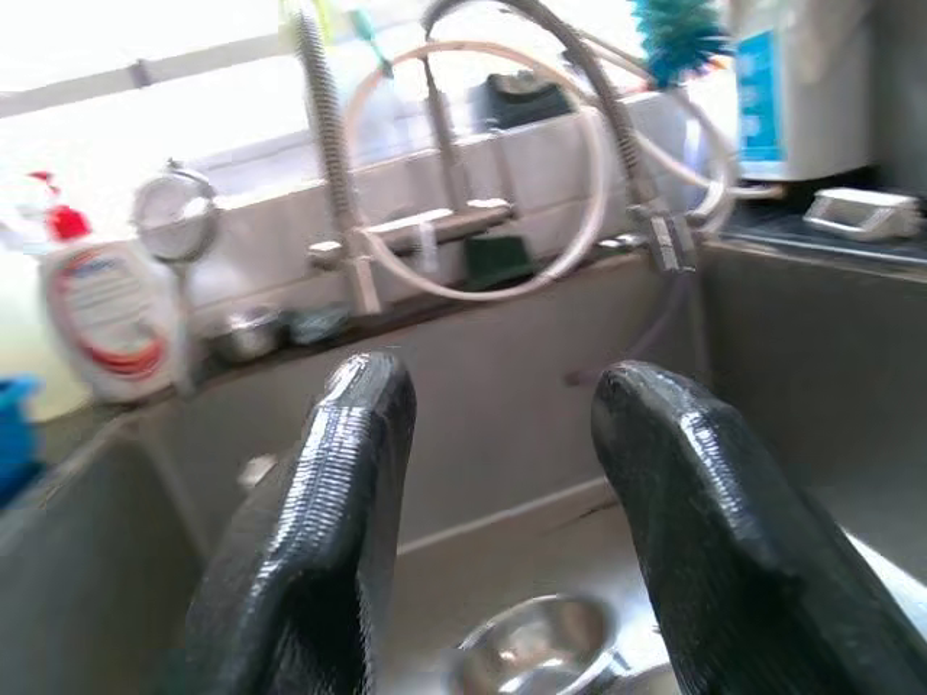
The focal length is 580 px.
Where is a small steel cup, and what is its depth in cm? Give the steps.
Location: (539, 663)
Edges: (461, 643), (611, 643)
Size in the image = 611 - 461 = 150 px
Physical size ≈ 10.2 cm
Depth = focal length * physical size / size in the image = 580 * 10.2 / 150 = 39.4 cm
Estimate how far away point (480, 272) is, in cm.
52.8
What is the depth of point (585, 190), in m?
0.556
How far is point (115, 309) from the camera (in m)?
0.446
